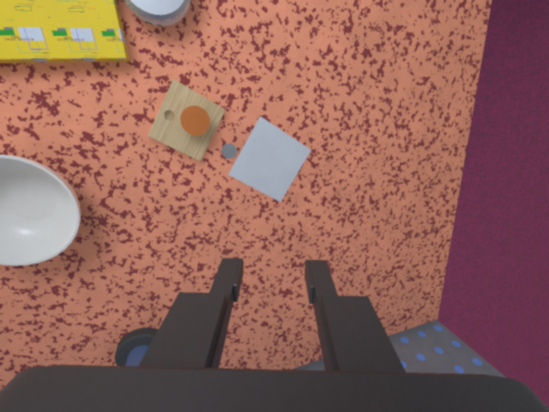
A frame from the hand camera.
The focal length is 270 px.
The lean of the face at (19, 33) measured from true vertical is 90°.
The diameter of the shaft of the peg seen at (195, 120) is 0.04 metres.
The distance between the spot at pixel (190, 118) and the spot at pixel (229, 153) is 0.08 metres.
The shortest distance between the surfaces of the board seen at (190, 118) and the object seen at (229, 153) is 0.02 metres.
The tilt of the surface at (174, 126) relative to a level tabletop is 0°.
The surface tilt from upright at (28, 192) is 90°.
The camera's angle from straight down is 25°.
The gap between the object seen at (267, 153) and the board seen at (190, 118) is 0.05 metres.
